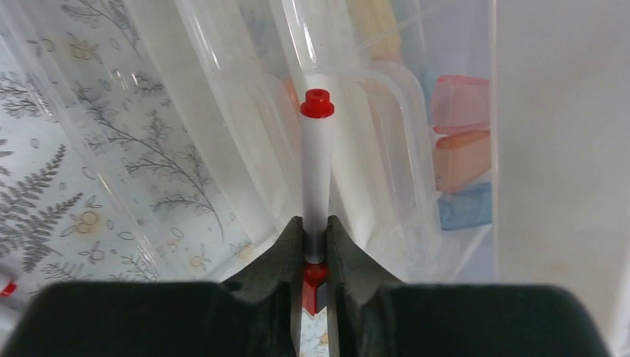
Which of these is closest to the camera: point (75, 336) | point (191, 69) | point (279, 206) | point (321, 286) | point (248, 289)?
point (75, 336)

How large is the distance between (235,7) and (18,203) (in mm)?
173

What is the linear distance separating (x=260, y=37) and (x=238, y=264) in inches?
7.00

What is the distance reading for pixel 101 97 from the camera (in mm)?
189

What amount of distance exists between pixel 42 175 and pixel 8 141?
0.071 ft

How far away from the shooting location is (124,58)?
0.193 metres

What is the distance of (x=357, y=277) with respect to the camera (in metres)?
0.079

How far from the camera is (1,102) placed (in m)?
0.162

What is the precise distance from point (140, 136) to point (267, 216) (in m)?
0.119

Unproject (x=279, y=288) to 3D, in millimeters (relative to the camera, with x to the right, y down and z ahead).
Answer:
(-8, 23, 72)

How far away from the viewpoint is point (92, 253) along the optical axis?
0.202 m

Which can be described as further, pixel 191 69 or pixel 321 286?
pixel 191 69

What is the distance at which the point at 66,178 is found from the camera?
7.30 inches

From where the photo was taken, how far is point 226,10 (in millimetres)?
226

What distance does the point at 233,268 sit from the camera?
0.897 ft

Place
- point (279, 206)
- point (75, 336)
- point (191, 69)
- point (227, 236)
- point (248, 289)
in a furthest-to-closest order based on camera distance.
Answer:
point (279, 206) > point (227, 236) > point (191, 69) > point (248, 289) > point (75, 336)

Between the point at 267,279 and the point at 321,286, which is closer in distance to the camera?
the point at 267,279

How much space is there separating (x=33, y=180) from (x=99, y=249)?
2.10 inches

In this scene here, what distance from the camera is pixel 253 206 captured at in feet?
0.899

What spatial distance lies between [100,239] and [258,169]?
0.117 m

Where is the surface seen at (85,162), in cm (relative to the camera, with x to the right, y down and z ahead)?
(-13.0, -0.9, 19.0)

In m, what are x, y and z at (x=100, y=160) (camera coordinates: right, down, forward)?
(-0.125, -0.011, 0.195)
